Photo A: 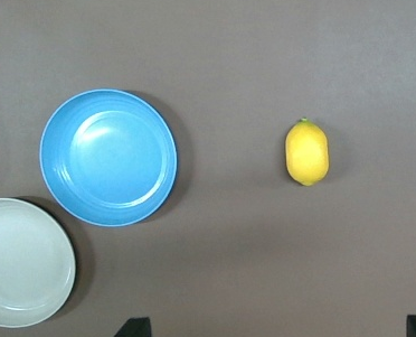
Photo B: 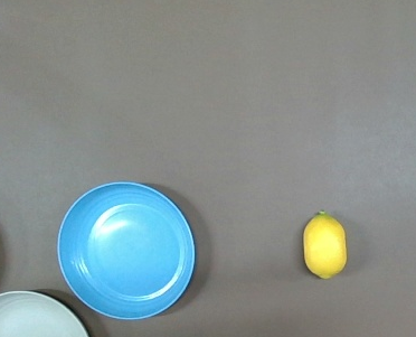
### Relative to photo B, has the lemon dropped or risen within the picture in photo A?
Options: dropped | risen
risen

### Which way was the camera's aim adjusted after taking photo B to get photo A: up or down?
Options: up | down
down

